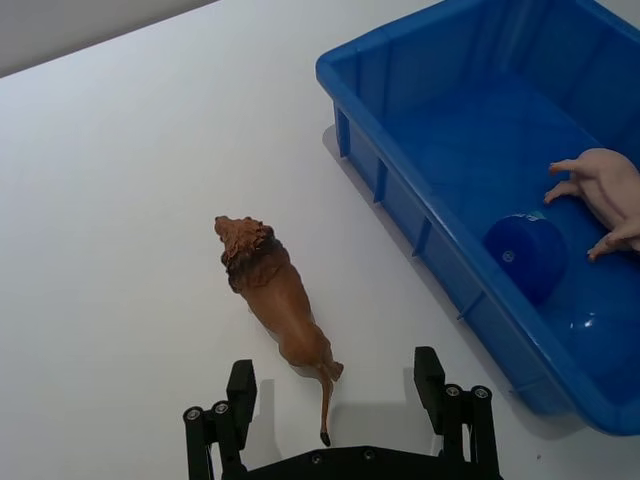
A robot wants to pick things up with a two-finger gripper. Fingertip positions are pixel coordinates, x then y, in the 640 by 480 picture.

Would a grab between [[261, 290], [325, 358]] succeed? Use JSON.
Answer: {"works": false, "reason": "too_narrow"}

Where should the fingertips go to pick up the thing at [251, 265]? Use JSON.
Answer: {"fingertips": [[249, 350], [332, 297]]}

